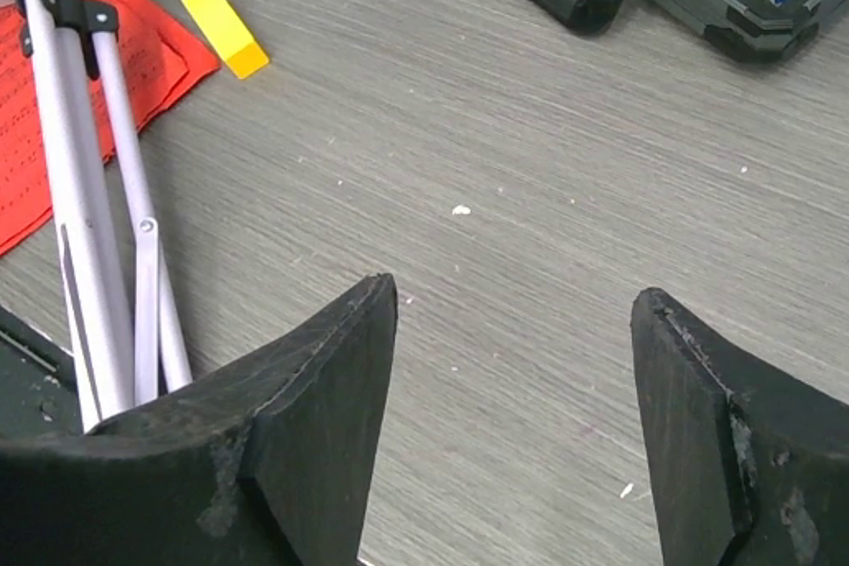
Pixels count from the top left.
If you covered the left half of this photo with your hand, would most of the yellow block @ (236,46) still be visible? No
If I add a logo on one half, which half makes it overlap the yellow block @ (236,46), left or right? Left
